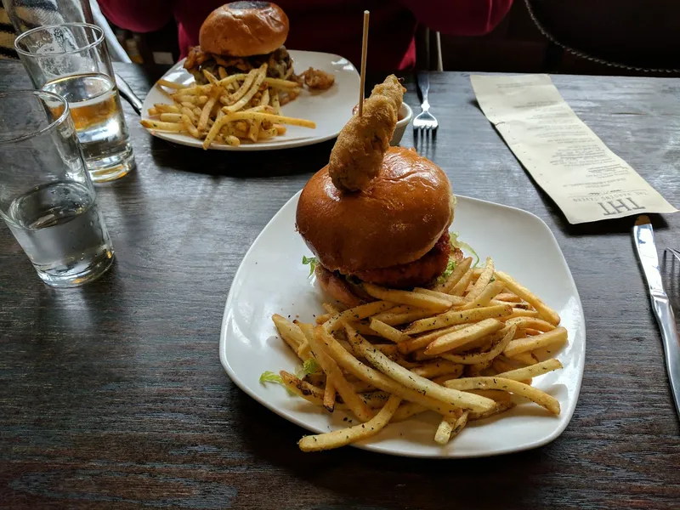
<question>From this vantage point, how far off is the fried chicken sandwich at pixel (376, 208)? Tell me briefly.</question>
<answer>Maybe 50 cm.</answer>
<question>From this vantage point, how far off is the glass of water at pixel (82, 91)? Tell me briefly.</question>
<answer>Maybe 68 cm.</answer>
<question>From this vantage point, how far off is the white ceramic plate at pixel (303, 300)? Tell me briefly.</question>
<answer>Maybe 57 cm.</answer>
<question>Along its longest axis, how long is the glass of water at pixel (82, 91)? Answer in a sentence.</question>
<answer>It's 15 cm long.</answer>
<question>Determine the distance from the white ceramic plate at pixel (303, 300) to the fried chicken sandwich at pixel (376, 208). Answer in a sentence.</question>
<answer>I get 11 cm.</answer>
<question>length the fried chicken sandwich at pixel (376, 208) please
Tell me briefly.</question>
<answer>Roughly 15 cm at its longest.</answer>
<question>Is the white ceramic plate at pixel (303, 300) small enough across to fit a 53 cm opening?</question>
<answer>yes</answer>
